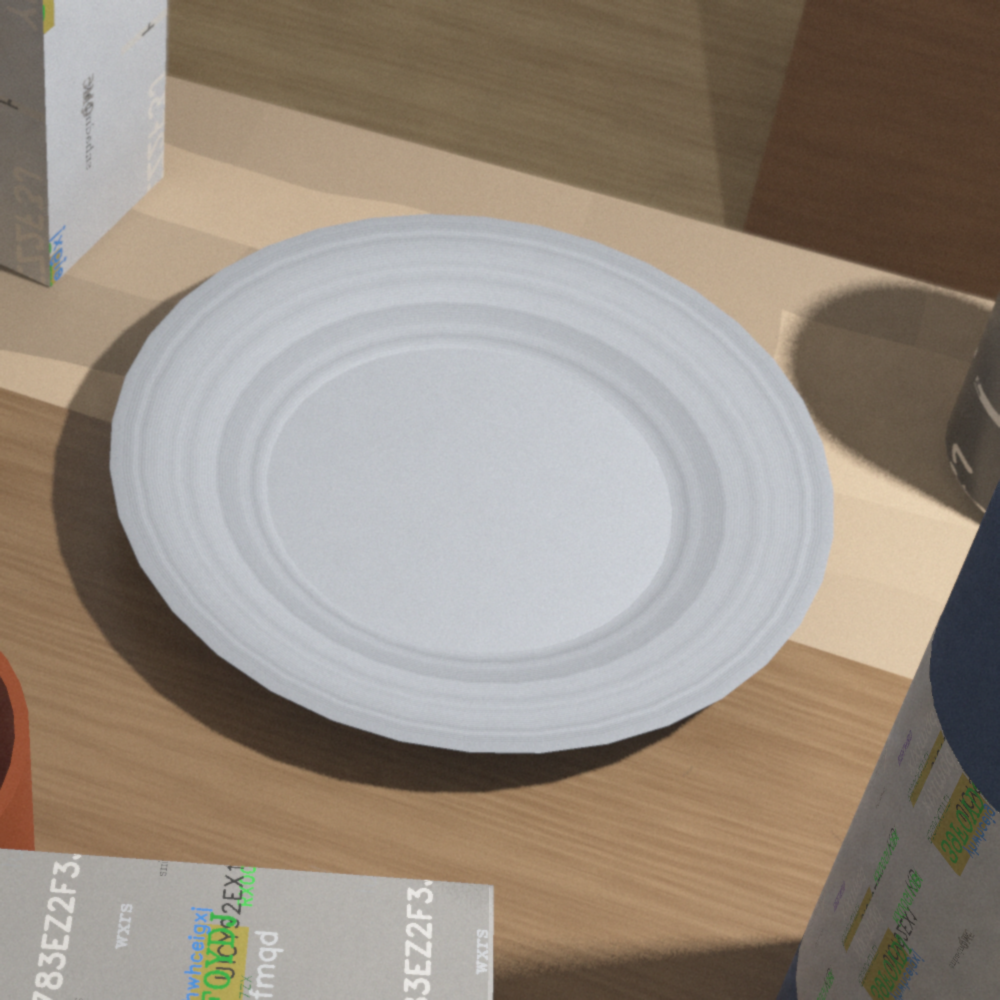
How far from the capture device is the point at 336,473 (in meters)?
0.655

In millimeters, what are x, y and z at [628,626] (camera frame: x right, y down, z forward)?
(36, 35, 628)

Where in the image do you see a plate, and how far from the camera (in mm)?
[472, 483], 659 mm

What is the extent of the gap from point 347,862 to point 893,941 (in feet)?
0.534

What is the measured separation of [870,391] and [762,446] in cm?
6.3

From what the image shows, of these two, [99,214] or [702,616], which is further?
[99,214]

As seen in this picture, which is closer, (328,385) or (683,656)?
(683,656)

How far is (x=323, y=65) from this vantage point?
2.071 meters

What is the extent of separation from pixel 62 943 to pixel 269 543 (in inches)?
11.86

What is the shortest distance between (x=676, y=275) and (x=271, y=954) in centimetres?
43.5

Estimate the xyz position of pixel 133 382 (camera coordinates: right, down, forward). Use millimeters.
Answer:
(-105, -34, 647)

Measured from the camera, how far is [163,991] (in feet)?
1.091

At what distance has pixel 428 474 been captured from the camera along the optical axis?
2.163 ft

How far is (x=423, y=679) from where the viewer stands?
0.601 metres

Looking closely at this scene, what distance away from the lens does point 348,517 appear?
644mm

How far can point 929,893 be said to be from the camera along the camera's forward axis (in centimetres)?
44.4

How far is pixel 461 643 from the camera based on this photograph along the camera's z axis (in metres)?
0.619

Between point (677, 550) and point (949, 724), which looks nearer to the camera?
point (949, 724)
